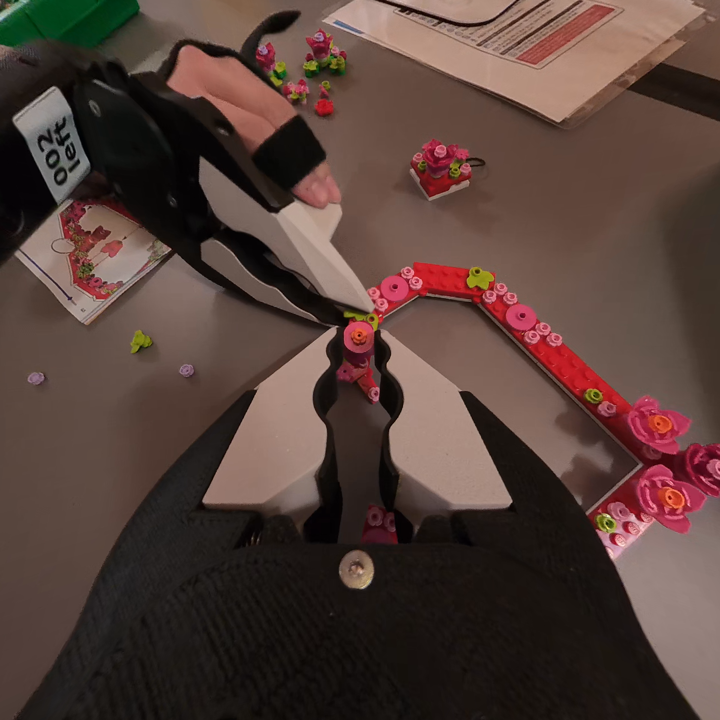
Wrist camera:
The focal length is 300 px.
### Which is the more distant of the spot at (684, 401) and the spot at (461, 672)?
the spot at (684, 401)

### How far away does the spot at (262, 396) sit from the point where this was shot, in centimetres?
roughly 9.4 cm

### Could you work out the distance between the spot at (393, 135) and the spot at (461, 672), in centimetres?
roughly 30.6 cm

